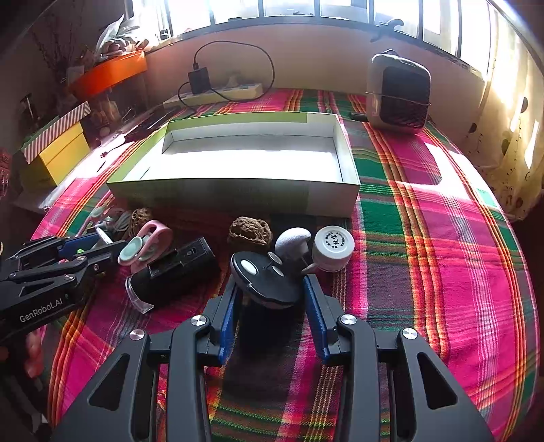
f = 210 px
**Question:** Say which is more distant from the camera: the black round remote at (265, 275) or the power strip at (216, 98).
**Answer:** The farther one is the power strip.

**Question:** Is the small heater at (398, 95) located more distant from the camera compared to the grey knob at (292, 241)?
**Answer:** Yep

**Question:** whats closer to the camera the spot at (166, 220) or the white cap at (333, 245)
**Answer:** The white cap at (333, 245) is closest.

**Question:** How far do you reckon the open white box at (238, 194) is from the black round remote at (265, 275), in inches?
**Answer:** I get 3.1 inches.

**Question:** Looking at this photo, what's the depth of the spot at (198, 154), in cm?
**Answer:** Its depth is about 24.4 centimetres.

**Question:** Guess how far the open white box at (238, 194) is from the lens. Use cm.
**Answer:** The camera is 16.1 centimetres from the open white box at (238, 194).

